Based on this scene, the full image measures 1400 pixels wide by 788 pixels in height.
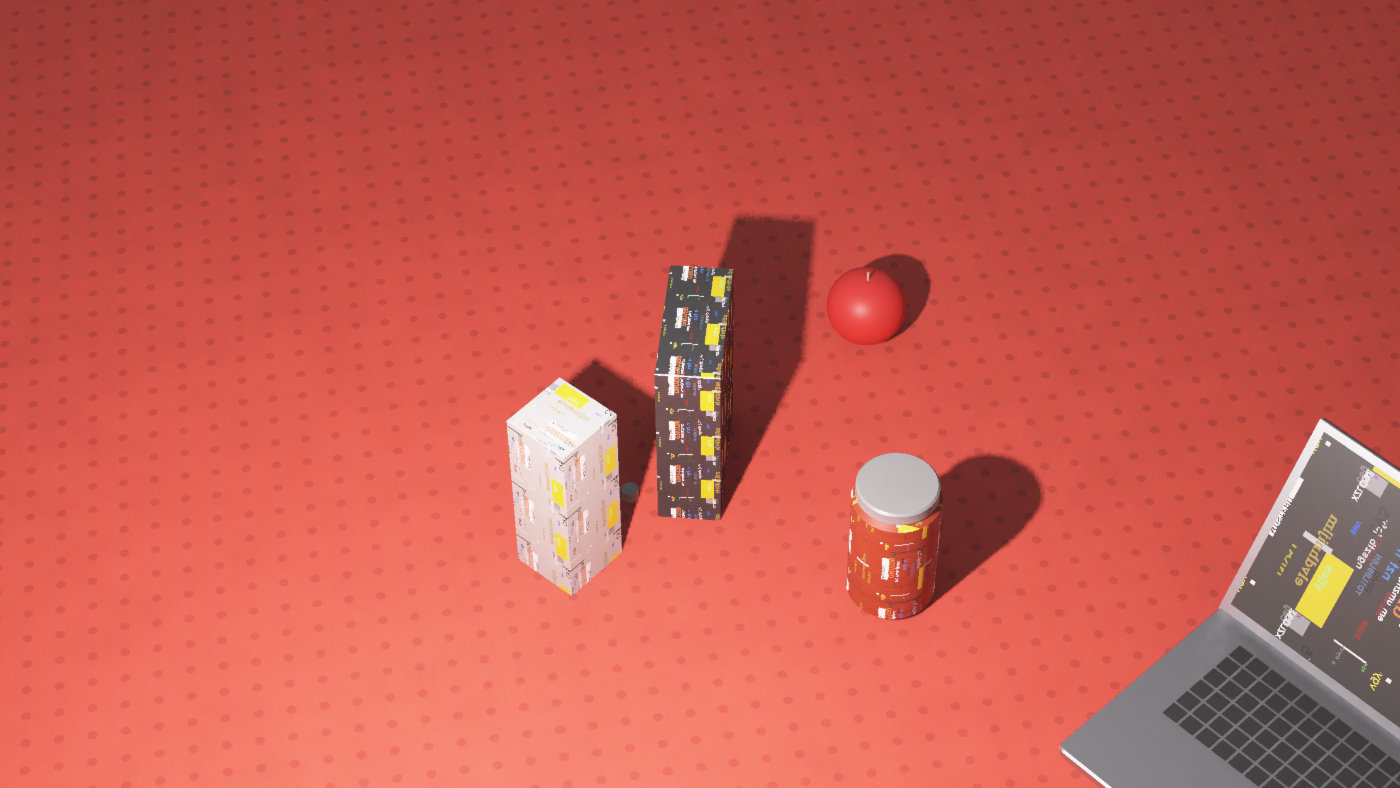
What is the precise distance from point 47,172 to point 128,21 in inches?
10.45

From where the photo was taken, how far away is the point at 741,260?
2839 millimetres

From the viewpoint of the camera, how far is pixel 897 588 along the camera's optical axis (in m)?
2.47

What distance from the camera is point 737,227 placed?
2.87 metres

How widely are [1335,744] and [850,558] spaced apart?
0.47m

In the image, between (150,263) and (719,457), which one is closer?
(719,457)

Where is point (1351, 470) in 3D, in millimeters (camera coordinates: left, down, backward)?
(-590, 69, -2401)

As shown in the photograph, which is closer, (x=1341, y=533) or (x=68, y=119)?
(x=1341, y=533)

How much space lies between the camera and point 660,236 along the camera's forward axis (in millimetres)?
2864

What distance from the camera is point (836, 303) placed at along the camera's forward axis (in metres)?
2.71

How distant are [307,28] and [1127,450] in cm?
110.6

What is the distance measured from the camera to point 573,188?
2916 millimetres

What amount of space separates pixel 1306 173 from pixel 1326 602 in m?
0.67

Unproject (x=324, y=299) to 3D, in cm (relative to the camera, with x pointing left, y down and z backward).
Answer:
(39.7, -10.0, -280.2)

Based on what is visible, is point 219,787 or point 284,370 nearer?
point 219,787

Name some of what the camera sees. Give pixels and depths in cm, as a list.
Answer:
- box (565, 485): 241.1 cm

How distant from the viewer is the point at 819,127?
298.2 centimetres

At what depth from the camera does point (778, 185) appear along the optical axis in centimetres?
291.8
